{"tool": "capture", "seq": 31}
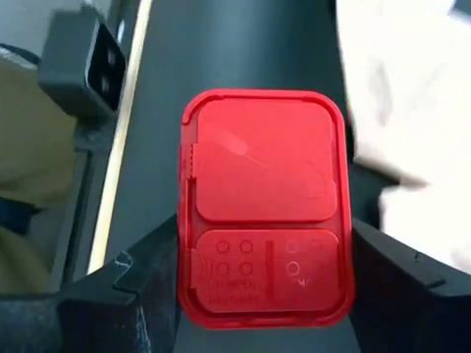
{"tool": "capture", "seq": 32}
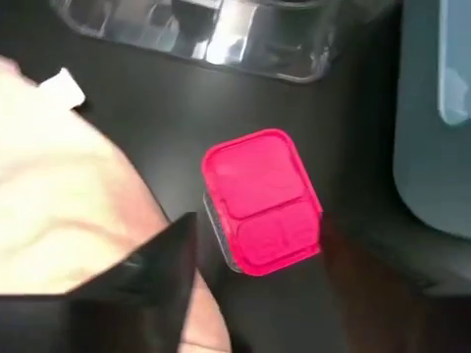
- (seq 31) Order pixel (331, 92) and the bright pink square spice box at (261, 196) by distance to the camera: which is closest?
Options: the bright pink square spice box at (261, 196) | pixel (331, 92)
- the bright pink square spice box at (261, 196)
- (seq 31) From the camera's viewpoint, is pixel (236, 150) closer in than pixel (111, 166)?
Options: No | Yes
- Yes
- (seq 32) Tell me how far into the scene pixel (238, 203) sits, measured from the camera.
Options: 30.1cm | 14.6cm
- 14.6cm
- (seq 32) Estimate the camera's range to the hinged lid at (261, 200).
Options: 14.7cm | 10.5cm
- 14.7cm
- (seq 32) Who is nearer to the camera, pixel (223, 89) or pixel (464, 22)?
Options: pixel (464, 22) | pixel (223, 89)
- pixel (223, 89)
